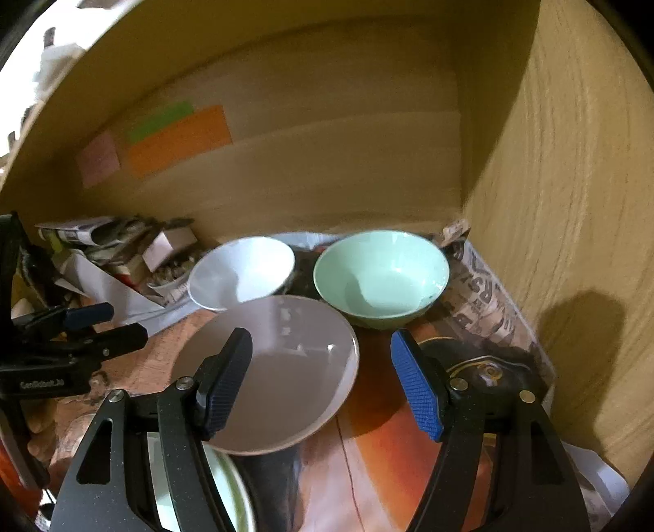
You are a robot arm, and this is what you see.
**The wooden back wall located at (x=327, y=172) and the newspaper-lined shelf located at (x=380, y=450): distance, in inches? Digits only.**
12.4

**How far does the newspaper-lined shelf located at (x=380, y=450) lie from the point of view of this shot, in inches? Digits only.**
5.7

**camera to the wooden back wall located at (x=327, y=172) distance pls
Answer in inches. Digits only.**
12.6

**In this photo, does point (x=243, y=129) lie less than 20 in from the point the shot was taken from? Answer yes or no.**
Yes

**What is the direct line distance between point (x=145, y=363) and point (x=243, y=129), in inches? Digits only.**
13.2

